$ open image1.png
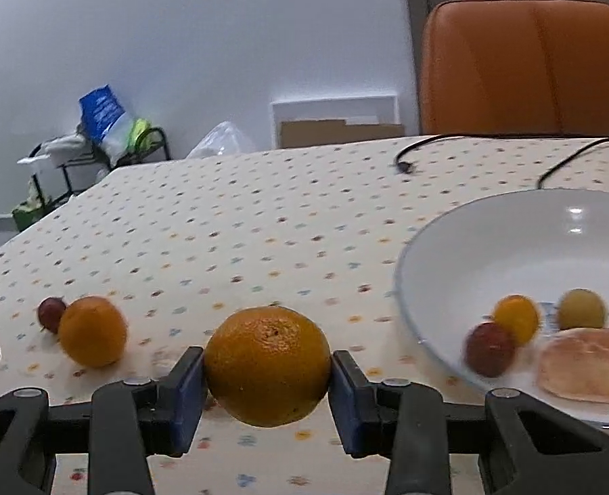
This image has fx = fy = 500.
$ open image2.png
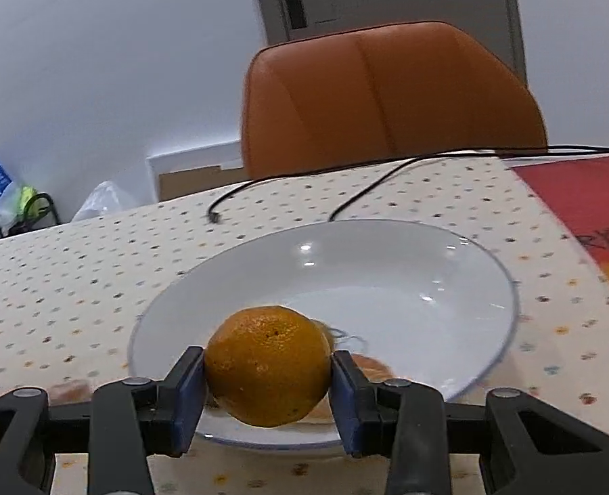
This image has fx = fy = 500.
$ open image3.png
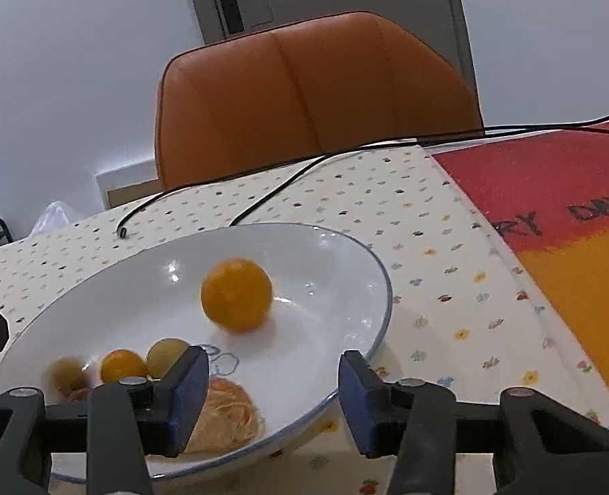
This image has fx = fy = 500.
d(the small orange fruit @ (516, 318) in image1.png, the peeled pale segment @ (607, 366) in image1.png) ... 5.2 centimeters.
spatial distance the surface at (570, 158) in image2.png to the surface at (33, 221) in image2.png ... 185.3 centimeters.
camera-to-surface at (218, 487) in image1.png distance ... 19.1 centimeters.
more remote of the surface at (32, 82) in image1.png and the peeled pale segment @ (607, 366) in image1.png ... The surface at (32, 82) in image1.png.
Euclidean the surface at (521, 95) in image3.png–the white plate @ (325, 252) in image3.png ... 127.4 centimeters.
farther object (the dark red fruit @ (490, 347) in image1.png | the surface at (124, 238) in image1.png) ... The surface at (124, 238) in image1.png.
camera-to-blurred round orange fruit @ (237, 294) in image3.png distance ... 26.1 centimeters.
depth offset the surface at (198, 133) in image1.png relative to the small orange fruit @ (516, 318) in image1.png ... 169.4 centimeters.
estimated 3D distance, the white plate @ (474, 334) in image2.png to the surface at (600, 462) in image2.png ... 18.9 centimeters.
